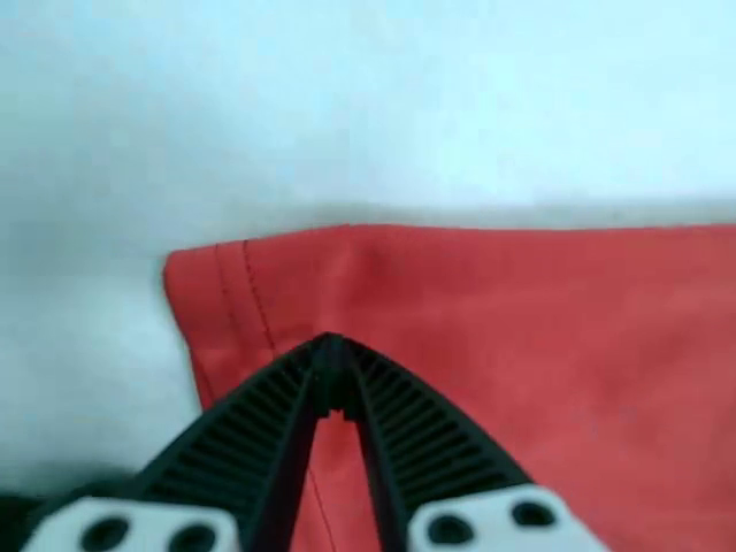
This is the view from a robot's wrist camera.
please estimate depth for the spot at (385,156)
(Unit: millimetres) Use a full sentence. Looking through the camera, the spot at (385,156) is about 120 millimetres away.
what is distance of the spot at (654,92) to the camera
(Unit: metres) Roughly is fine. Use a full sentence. From where the picture was taken, the spot at (654,92) is about 0.11 metres away.
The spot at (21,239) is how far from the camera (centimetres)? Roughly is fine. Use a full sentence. Looking through the camera, the spot at (21,239) is about 13 centimetres away.
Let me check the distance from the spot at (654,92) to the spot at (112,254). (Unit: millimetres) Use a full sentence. In the real scene, the spot at (654,92) and the spot at (112,254) are separated by 132 millimetres, point to point.
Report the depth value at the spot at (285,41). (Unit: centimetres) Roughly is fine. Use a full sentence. The z-distance from the camera to the spot at (285,41) is 11 centimetres.
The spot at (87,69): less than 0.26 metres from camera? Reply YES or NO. YES
